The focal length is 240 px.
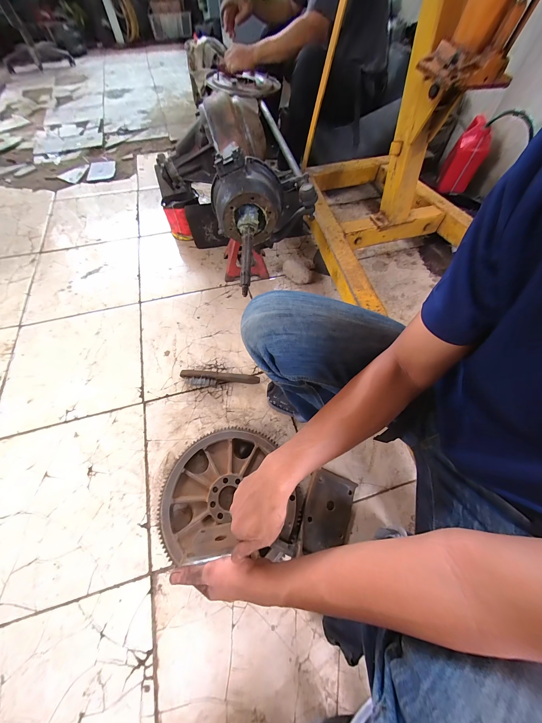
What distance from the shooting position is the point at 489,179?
1044mm

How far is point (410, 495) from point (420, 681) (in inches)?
19.00

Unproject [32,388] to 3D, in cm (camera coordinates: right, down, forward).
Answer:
(-70.5, 7.9, 72.0)

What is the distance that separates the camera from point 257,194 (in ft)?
1.917

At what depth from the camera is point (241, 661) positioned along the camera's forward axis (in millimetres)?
466

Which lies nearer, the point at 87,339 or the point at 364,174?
the point at 87,339

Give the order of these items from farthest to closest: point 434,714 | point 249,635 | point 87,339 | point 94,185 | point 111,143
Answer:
point 111,143, point 94,185, point 87,339, point 249,635, point 434,714

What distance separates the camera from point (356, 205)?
47.27 inches

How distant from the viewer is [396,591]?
0.218 metres

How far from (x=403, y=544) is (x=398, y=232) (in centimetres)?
97.2

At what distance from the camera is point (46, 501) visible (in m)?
0.587

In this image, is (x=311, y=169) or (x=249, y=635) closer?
(x=249, y=635)

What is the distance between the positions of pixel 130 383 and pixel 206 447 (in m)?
0.329

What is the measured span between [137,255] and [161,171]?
0.324 meters

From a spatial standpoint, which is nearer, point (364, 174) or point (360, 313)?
point (360, 313)

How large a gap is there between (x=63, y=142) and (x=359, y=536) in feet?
7.919

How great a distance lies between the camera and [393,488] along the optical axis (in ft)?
2.001

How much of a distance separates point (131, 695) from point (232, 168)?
1.089 m

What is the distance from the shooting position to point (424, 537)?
242 millimetres

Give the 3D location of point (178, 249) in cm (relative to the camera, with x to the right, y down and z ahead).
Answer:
(-39.8, -47.9, 104.7)

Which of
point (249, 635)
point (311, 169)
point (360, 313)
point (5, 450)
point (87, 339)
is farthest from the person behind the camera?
point (311, 169)

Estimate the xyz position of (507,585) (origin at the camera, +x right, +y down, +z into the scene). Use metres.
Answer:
(0.169, 0.160, 0.174)

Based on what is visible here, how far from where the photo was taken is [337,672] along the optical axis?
46.0 cm
